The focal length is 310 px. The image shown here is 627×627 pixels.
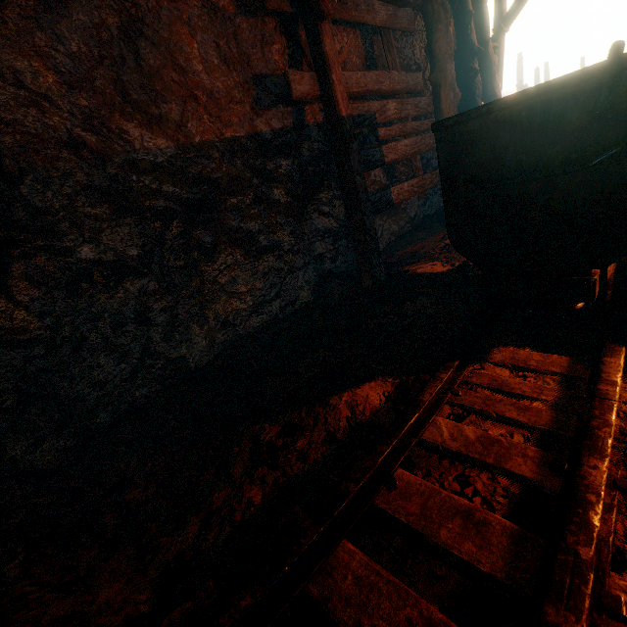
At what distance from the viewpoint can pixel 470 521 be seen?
1.17 metres

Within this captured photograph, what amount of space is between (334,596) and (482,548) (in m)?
0.53

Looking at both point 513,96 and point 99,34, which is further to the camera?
point 99,34

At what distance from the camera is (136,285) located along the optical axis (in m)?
2.73

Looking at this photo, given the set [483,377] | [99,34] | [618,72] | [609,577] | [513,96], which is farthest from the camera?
[99,34]

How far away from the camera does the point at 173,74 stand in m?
2.63

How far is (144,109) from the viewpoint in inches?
103

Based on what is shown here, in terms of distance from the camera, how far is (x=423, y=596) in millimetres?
1062

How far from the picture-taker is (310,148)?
3852mm

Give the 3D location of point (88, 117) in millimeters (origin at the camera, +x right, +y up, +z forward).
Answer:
(-1701, 1486, 2371)

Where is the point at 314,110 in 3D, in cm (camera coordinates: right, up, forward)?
(2, 238, 368)

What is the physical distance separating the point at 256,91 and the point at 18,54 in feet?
6.03

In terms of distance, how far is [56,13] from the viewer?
213 cm

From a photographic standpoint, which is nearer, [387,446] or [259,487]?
[387,446]

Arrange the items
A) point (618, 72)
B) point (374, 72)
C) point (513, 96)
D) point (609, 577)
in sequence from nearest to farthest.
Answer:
point (609, 577) → point (618, 72) → point (513, 96) → point (374, 72)

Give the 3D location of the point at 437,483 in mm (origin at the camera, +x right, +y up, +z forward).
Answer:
(555, -761, 1403)

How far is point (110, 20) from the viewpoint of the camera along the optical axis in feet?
7.66

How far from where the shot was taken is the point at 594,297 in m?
1.72

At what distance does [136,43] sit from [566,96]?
2973 millimetres

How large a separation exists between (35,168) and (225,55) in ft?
6.21

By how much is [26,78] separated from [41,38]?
0.31 m

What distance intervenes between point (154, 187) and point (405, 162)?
4357 millimetres

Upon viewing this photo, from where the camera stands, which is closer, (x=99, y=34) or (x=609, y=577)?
(x=609, y=577)
